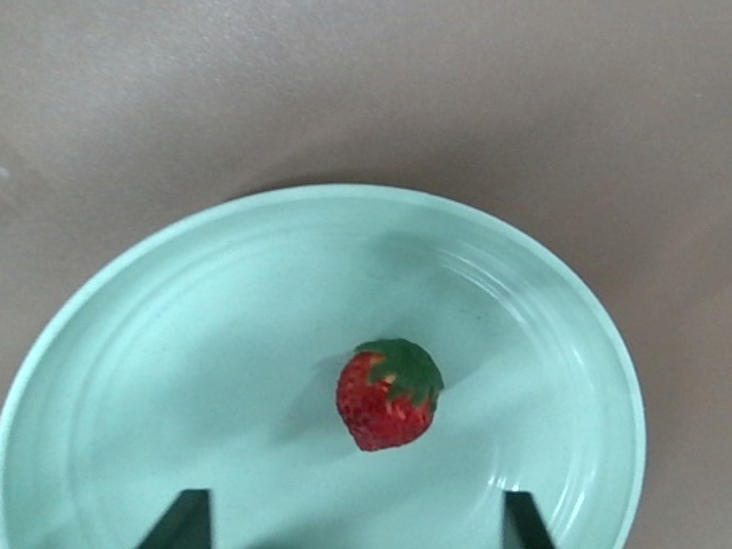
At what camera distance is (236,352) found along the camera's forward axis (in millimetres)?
198

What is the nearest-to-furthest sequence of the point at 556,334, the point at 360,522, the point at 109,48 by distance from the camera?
the point at 109,48 → the point at 556,334 → the point at 360,522

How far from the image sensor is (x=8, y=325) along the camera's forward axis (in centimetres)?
19.2

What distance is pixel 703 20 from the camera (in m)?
0.189

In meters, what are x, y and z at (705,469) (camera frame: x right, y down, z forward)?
(0.133, 0.076, 0.234)

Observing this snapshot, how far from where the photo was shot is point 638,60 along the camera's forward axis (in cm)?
19.0

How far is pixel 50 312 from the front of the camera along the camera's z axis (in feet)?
0.633

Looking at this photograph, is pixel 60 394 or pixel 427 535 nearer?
pixel 60 394

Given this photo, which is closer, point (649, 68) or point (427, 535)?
point (649, 68)

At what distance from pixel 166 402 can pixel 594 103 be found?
16.5 cm

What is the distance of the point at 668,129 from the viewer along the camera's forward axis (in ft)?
0.646

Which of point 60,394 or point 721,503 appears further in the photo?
point 721,503

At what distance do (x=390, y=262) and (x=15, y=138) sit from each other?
112 mm

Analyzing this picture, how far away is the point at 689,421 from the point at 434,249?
0.409 ft

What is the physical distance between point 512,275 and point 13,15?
0.513 feet

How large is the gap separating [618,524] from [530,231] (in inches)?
4.09

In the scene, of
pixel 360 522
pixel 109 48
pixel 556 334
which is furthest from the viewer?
pixel 360 522

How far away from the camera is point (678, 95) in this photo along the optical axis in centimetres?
19.4

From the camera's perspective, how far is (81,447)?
195mm

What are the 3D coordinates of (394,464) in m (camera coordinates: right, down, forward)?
(0.010, 0.066, 0.215)

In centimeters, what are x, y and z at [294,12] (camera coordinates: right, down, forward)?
(-2.0, -7.4, 17.7)

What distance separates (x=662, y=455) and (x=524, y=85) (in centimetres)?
14.8

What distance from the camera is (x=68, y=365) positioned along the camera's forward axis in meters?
0.181
